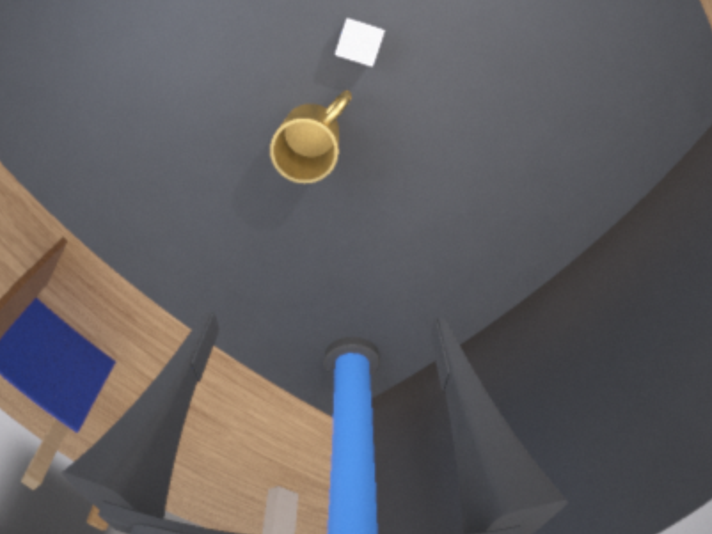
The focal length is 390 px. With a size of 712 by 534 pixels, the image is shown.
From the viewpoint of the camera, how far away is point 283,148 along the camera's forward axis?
0.410 meters

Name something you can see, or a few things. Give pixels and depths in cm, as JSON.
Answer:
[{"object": "cube", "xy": [359, 41], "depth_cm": 34.1}, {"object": "mug", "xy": [309, 141], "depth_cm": 43.5}]

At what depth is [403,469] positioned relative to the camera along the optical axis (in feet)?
2.172

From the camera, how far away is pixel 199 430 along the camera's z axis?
2420 millimetres

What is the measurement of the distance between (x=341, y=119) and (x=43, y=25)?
433 millimetres

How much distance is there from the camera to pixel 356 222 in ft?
1.644

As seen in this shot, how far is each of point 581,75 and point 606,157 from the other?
4.92 inches

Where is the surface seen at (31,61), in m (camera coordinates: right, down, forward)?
(-0.449, -0.264, 0.349)

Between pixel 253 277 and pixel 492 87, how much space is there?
0.407m

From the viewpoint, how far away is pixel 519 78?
0.398m

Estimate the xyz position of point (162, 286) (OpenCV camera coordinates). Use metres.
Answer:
(-0.299, 0.037, 0.558)

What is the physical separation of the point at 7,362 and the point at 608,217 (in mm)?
2447

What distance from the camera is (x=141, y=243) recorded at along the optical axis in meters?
0.515

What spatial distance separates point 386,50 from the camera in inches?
14.99

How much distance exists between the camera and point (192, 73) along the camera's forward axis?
38.5cm
